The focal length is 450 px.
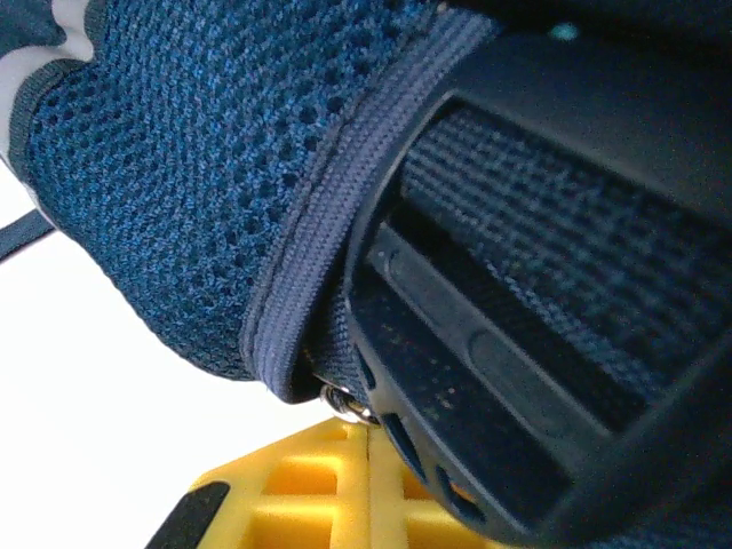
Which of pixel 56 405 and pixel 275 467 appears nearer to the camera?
pixel 275 467

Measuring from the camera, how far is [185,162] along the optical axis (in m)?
0.063

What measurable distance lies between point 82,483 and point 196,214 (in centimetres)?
11.8

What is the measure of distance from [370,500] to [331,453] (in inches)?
0.55

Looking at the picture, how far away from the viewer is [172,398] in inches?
5.43

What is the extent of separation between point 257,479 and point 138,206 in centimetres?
4.4

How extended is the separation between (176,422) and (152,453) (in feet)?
0.035

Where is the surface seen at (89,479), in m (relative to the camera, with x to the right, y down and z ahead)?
(-0.082, 0.061, 0.133)

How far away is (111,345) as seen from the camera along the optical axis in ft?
0.510

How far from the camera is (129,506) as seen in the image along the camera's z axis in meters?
0.125

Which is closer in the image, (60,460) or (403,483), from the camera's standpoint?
(403,483)

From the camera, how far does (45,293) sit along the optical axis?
7.08 inches

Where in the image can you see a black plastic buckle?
(515, 379)

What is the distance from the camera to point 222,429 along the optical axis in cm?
12.8

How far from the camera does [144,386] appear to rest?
143 millimetres

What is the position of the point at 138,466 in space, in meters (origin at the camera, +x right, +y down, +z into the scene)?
(-0.066, 0.056, 0.130)

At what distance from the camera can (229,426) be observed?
0.419 ft

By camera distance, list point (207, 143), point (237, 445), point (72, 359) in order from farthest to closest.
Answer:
point (72, 359), point (237, 445), point (207, 143)
